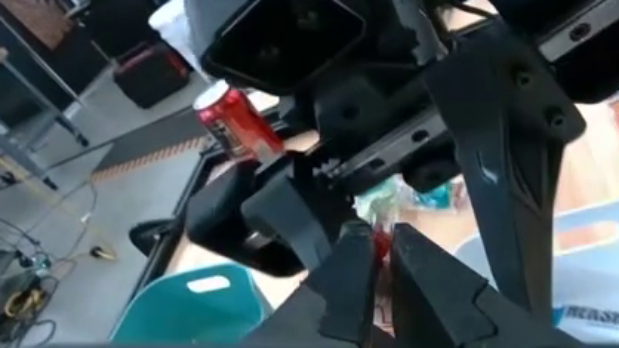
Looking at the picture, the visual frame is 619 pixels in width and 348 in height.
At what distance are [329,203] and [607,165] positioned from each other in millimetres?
290

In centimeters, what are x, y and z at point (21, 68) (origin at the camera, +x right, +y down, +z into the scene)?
(-270.2, -99.1, 460.0)

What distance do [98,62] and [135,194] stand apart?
274.5 cm

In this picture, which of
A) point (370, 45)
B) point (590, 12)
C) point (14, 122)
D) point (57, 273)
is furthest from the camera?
point (14, 122)

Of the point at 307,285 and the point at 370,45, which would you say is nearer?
the point at 307,285

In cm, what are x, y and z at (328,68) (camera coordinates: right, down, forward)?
(0.6, -3.6, 16.2)

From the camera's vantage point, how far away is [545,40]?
0.141 metres

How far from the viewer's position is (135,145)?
372.3 centimetres

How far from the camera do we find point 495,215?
124mm

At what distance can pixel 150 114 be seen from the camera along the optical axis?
4049mm

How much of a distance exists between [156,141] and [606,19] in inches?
142.29

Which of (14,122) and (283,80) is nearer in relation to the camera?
(283,80)

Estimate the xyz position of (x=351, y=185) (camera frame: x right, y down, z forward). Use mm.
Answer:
(17, 5, 189)

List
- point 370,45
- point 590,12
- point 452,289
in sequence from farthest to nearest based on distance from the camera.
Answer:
point 370,45, point 590,12, point 452,289

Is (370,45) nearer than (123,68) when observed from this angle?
Yes

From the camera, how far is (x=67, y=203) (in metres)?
3.598

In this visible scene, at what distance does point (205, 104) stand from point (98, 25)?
3853 millimetres

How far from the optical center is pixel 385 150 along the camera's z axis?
176mm

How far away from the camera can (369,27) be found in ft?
0.505

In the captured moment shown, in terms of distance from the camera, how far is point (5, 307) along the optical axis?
110.97 inches

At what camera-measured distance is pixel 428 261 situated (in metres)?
0.083

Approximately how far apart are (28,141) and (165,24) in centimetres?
175.4

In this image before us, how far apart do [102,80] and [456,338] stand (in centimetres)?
589.4
